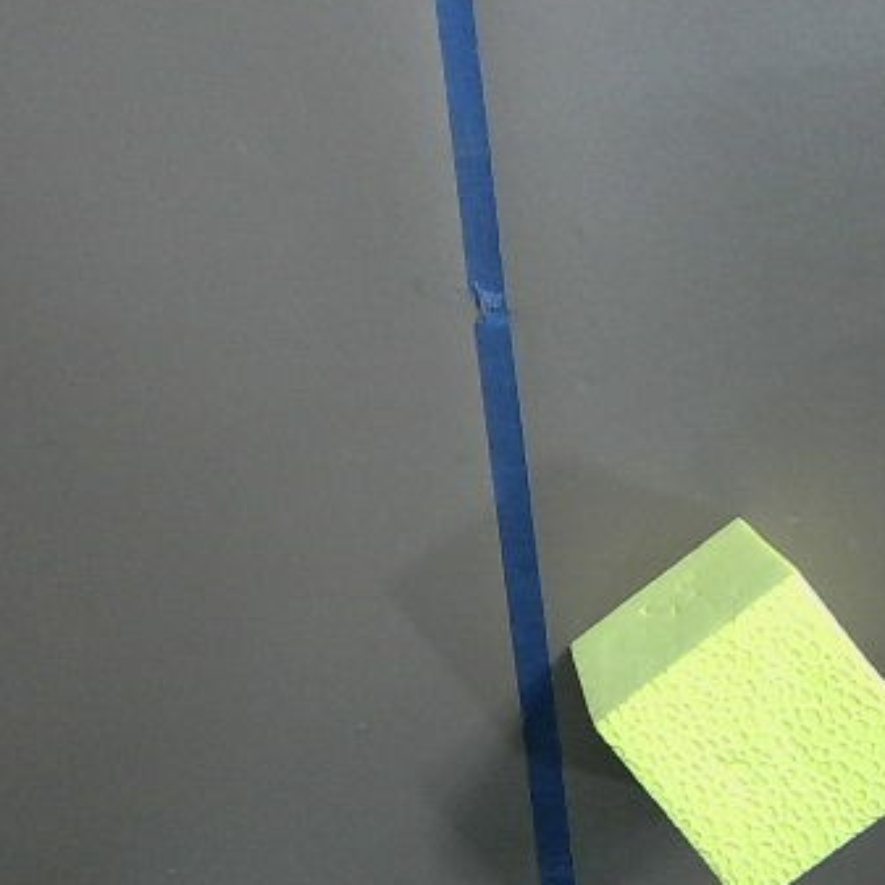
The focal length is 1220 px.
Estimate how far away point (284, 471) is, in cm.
33.9
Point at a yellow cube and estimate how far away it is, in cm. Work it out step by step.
Pixel: (733, 694)
Edges: (646, 587), (849, 839)
Span in pixels = √((849 - 646)² + (839 - 587)²) = 324 px
True span ≈ 8.0 cm
Distance = focal length × true span / span in pixels = 1220 × 8.0 / 324 = 30.1 cm
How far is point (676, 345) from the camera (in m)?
0.333
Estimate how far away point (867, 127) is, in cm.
32.6
